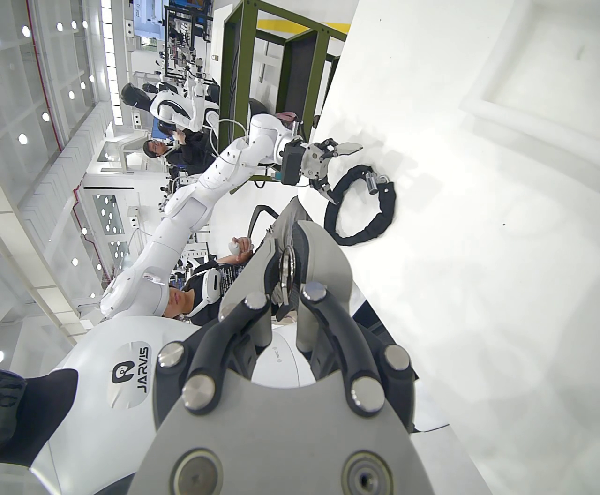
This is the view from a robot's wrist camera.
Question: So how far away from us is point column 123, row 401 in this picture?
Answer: 292 mm

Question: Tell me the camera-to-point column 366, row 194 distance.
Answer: 523 mm

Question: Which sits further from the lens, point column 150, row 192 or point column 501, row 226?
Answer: point column 150, row 192

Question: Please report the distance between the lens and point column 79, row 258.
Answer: 5065 mm

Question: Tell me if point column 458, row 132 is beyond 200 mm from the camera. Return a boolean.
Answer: true

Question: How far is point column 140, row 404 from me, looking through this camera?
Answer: 295 mm

